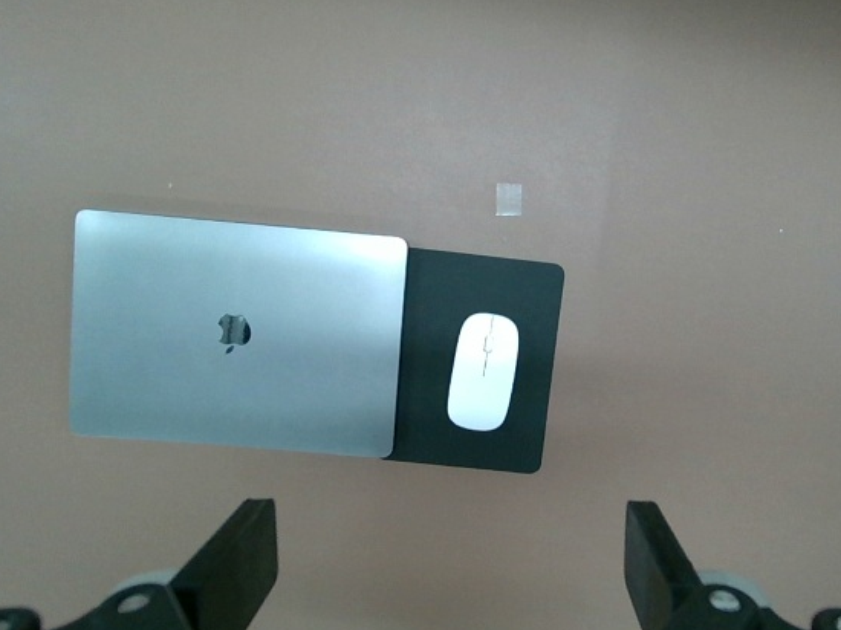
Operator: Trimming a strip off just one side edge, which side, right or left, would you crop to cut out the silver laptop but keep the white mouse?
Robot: Left.
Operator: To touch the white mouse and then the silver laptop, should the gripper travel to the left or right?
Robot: Left.
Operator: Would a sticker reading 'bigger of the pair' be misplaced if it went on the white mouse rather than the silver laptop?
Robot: Yes.
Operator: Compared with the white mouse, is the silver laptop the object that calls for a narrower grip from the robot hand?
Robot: No.
